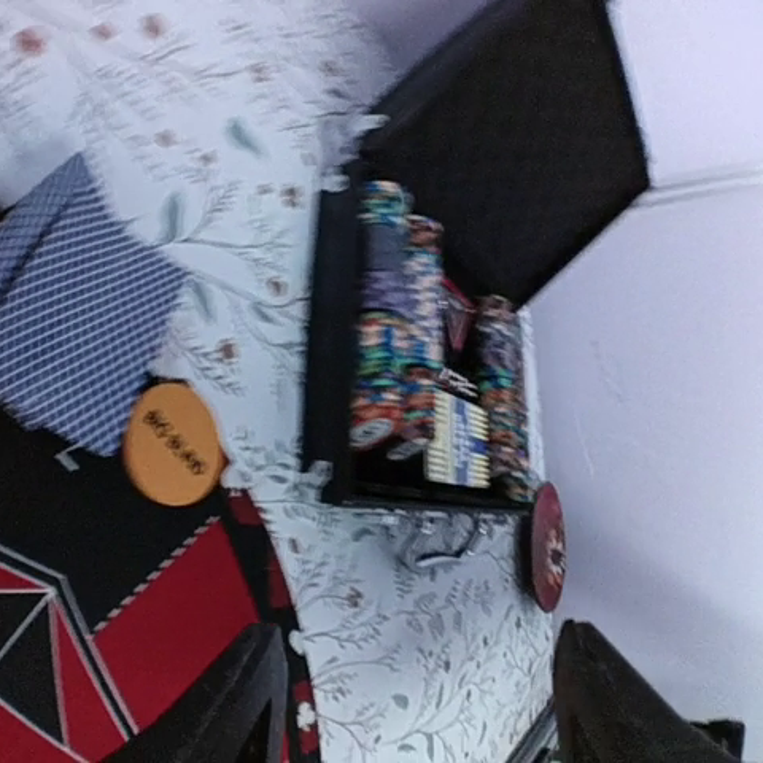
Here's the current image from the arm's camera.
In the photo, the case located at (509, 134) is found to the right of the gripper.
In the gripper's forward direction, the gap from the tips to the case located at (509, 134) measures 13.8in.
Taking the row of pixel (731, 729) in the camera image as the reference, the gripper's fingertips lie above it.
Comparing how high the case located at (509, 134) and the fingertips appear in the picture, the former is higher.
